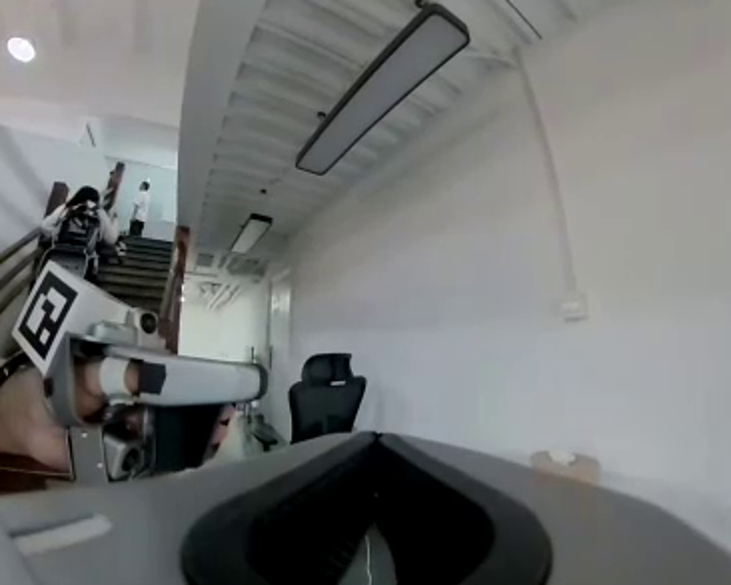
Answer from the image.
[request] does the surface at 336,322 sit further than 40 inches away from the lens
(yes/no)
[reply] yes
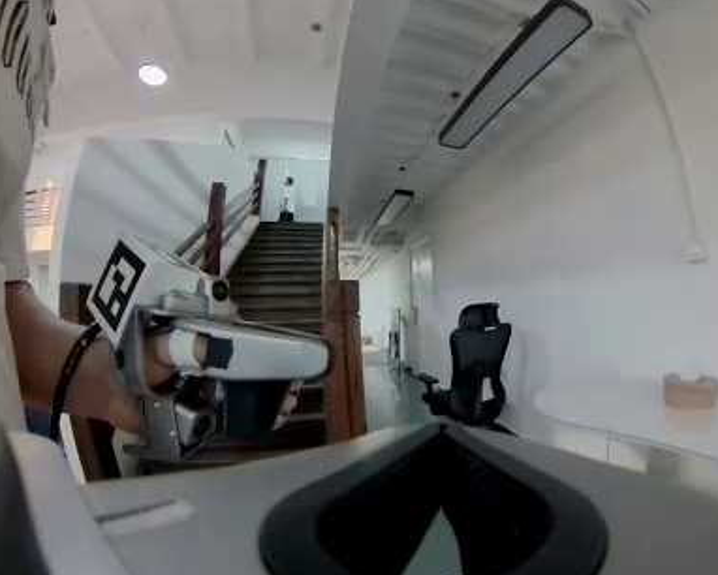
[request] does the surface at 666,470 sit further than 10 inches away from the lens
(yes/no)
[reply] yes
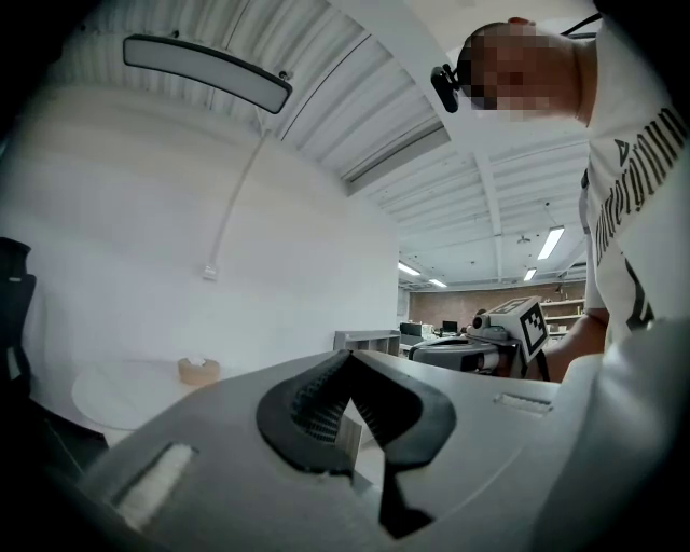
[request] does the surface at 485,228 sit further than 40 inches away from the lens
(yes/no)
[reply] yes
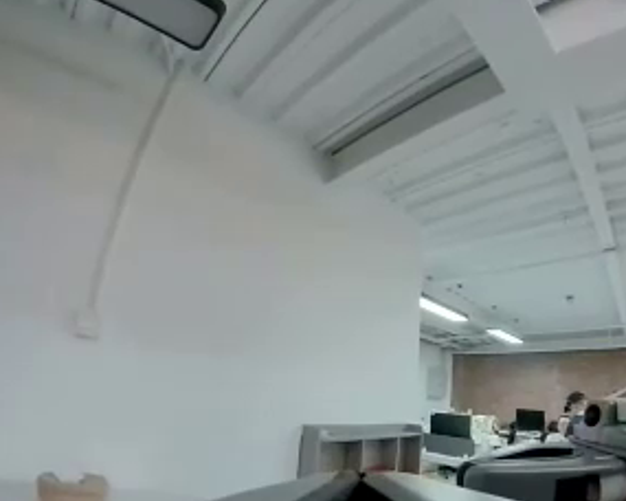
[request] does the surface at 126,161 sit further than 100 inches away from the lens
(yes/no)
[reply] no
